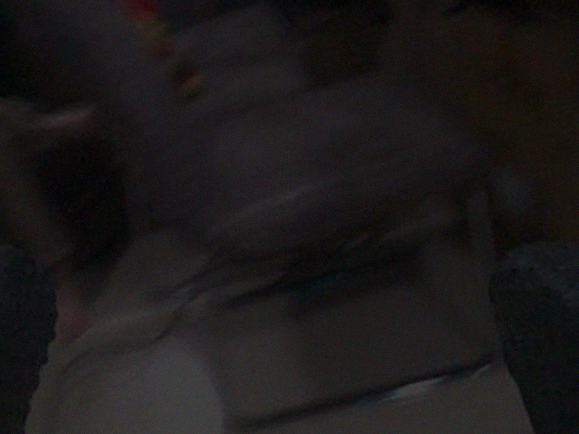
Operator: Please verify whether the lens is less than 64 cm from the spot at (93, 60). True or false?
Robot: false
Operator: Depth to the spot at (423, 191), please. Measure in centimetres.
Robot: 96.7
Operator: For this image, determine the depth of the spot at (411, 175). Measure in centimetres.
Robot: 95.9
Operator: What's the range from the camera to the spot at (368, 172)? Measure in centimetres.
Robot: 96.5
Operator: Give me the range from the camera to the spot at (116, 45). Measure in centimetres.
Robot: 91.4
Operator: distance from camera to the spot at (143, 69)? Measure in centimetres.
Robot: 94.7
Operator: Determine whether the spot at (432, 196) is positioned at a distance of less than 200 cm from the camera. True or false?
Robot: true
